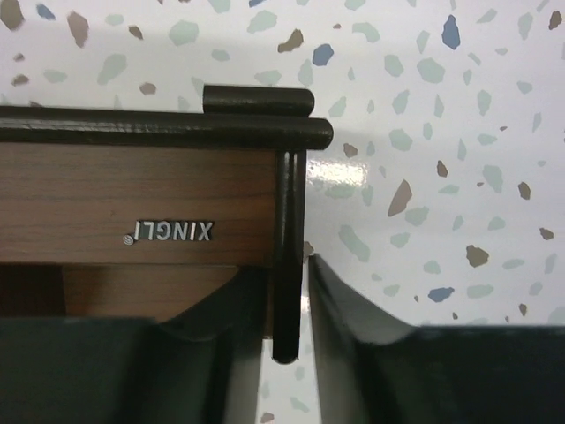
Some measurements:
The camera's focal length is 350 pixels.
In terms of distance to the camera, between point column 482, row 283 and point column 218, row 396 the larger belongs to point column 482, row 283.
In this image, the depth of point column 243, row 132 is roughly 4 inches.
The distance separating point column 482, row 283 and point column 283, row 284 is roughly 8 inches.
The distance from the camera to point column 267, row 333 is 5 inches.
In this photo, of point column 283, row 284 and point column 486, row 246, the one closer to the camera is point column 283, row 284.
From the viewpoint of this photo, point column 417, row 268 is 10 inches away.
